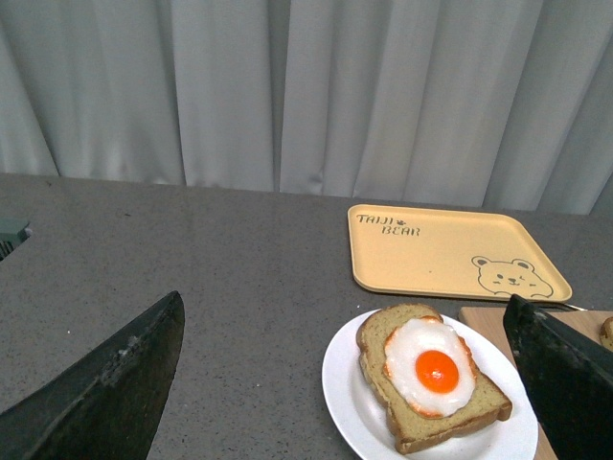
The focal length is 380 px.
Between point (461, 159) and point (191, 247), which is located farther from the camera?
point (461, 159)

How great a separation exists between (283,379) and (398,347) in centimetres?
12.5

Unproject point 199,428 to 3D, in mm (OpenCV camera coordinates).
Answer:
(-98, 178, 350)

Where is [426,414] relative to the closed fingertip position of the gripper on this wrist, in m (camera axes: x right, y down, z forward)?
(0.096, 0.134, 0.228)

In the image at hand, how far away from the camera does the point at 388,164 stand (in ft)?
2.324

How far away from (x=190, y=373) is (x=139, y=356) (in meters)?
0.356

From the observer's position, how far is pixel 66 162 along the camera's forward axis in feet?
2.494

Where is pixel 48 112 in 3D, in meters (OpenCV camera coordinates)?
(-0.479, -0.228, 0.703)

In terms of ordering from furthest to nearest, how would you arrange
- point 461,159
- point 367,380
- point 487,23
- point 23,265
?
point 461,159, point 487,23, point 23,265, point 367,380

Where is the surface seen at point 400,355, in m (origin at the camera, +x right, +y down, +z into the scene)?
(0.088, 0.111, 0.356)

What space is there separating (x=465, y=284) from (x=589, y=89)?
41.4 cm

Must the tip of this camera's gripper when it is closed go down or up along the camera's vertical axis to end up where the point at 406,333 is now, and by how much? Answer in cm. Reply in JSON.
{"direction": "down", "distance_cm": 7.5}

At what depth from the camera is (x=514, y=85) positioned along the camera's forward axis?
0.628 m

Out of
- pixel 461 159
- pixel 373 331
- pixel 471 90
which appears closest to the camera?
pixel 373 331

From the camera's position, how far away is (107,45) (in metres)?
0.601

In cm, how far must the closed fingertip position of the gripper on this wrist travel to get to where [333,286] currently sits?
43.4

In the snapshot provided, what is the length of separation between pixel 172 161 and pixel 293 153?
24.1 cm

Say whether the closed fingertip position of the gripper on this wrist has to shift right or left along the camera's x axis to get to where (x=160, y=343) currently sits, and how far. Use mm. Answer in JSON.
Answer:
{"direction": "left", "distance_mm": 41}

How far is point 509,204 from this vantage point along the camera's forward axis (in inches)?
29.98

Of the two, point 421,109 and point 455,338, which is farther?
point 421,109

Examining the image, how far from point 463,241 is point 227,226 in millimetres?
401

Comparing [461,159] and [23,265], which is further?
[461,159]

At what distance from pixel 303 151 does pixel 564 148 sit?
1.579 feet

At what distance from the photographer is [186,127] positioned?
27.38 inches

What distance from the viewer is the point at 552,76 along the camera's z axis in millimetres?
628

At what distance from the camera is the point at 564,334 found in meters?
0.081

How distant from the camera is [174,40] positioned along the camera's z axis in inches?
23.97
